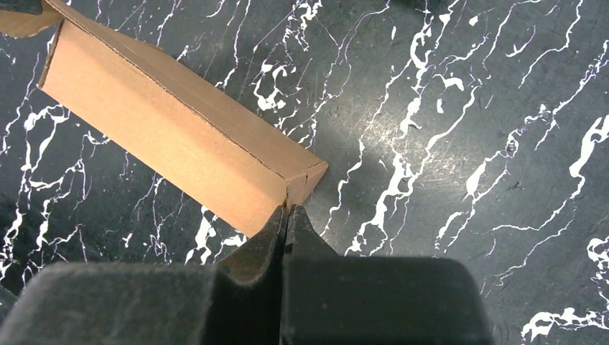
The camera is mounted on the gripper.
end effector lateral offset to the cardboard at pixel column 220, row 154 = left: 4.1 cm
the cardboard ahead of fingertips along the tool axis = 4.4 cm
